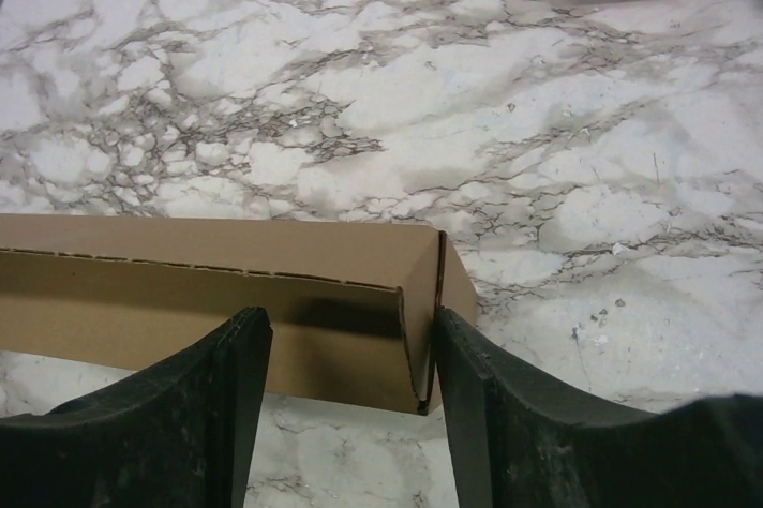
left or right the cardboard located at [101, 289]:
left
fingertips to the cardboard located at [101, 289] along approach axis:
41 millimetres
